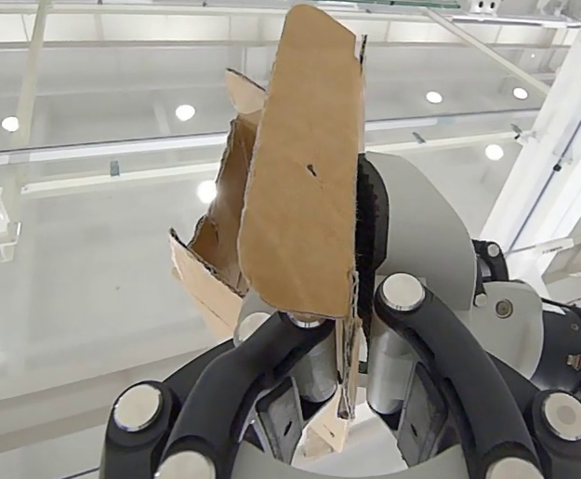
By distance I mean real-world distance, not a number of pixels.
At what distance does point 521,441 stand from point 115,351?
385.7cm

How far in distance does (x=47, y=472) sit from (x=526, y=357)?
3903mm

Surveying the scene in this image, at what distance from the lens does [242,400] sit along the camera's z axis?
78mm

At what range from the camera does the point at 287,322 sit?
0.091 m

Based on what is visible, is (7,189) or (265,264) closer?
(265,264)

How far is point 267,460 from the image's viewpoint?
2.71 inches

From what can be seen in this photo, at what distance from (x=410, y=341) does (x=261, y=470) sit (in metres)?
0.033

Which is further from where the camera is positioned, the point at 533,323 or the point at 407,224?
the point at 533,323

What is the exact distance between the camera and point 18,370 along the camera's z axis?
354.2cm

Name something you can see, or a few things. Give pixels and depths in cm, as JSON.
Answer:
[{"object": "carton", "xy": [304, 187], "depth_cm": 9.2}]

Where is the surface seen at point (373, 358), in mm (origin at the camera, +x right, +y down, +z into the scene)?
(17, 26, 101)

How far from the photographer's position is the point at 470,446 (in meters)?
0.066

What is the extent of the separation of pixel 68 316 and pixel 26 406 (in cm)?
62.3

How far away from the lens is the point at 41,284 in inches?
148.82

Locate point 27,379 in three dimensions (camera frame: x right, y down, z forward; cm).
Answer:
(-178.7, 93.4, 352.5)

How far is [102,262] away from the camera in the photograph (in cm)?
387.1

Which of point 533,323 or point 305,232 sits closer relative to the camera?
point 305,232

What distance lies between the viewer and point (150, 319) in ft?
12.210
